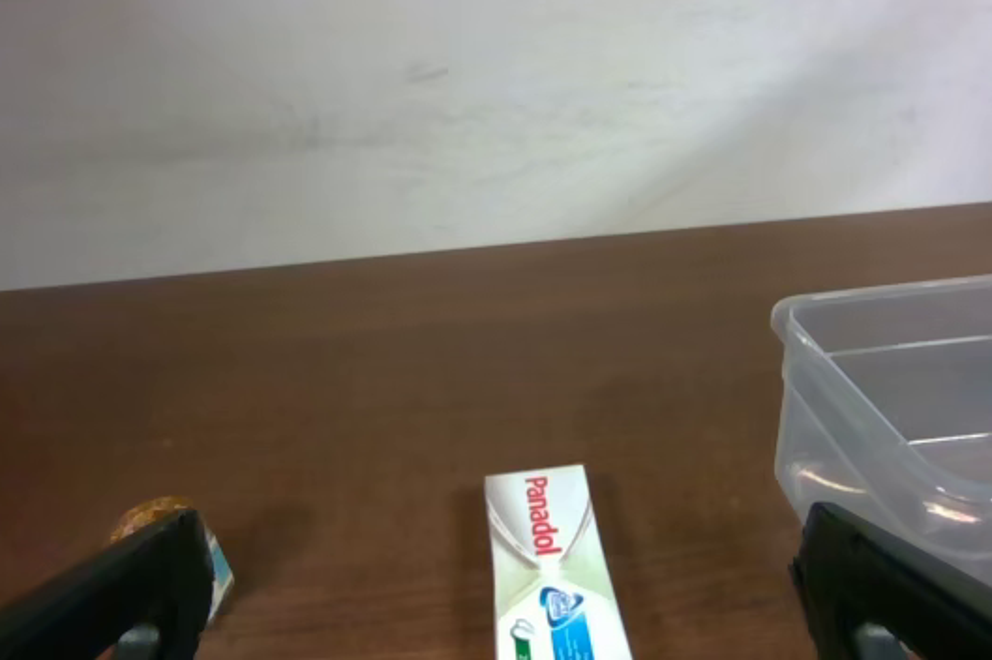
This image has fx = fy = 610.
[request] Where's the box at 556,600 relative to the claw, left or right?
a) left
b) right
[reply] b
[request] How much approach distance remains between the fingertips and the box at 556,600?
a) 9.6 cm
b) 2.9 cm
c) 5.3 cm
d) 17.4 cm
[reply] a
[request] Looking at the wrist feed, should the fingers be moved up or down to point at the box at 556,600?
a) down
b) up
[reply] a
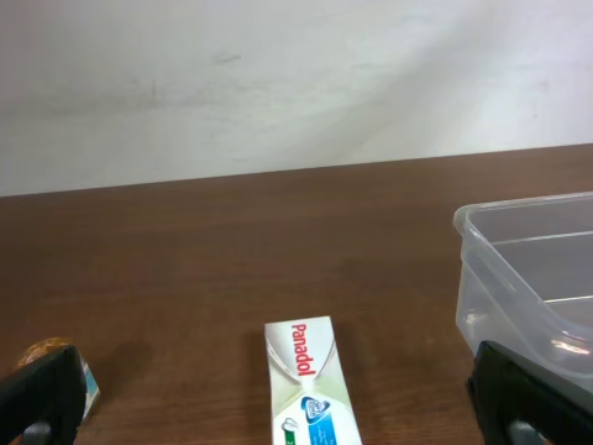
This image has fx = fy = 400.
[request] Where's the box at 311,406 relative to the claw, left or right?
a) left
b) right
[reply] b
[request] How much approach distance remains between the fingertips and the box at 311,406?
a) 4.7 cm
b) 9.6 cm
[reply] b
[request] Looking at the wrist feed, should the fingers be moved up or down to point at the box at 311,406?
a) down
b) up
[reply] a
